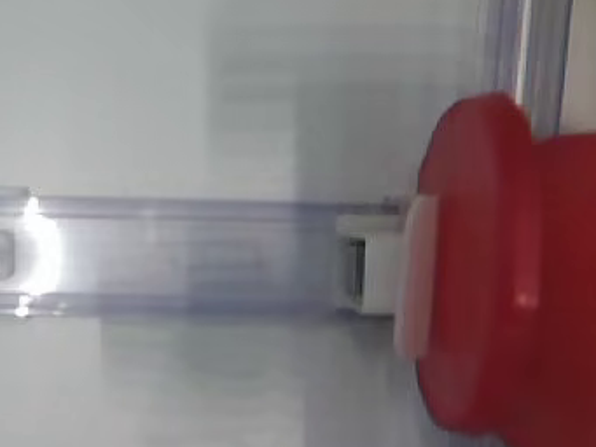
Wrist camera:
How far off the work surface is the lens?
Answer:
It's 25.2 cm up.
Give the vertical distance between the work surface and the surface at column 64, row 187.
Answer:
It's 0.0 cm up.
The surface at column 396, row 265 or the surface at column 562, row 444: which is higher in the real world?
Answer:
It's the surface at column 562, row 444.
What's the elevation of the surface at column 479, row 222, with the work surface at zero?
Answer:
It's 7.3 cm up.
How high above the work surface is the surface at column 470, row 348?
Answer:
Its height is 7.4 cm.
